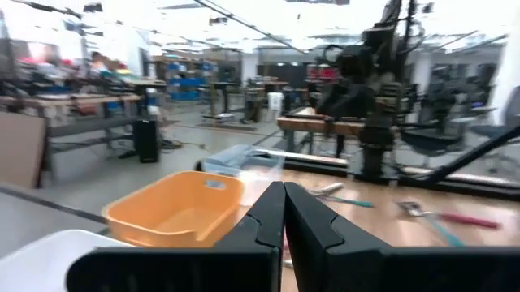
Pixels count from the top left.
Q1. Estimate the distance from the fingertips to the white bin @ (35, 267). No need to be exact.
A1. 0.32 metres

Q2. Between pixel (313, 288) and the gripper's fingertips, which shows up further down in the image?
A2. pixel (313, 288)

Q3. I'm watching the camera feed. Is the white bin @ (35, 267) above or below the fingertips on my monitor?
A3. below

